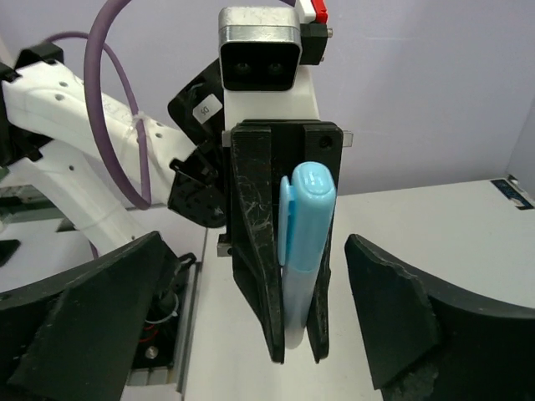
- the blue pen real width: 1.9 cm
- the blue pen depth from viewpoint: 11.0 cm
